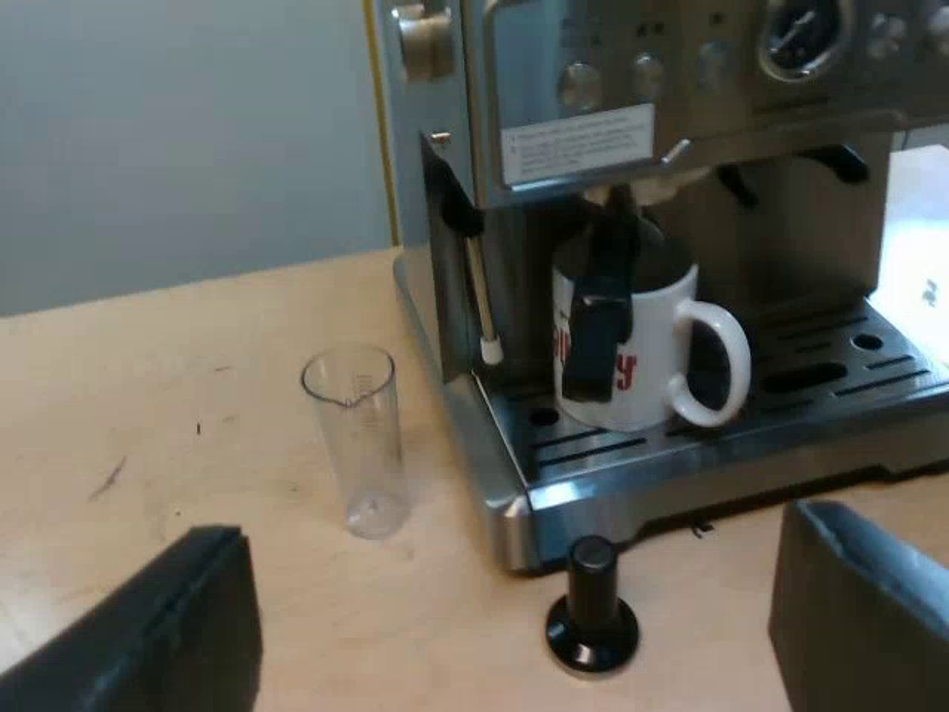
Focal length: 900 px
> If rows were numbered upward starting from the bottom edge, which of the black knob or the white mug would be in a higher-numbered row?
the white mug
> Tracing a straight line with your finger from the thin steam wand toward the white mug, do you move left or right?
right
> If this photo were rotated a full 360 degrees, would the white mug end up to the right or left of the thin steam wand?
right
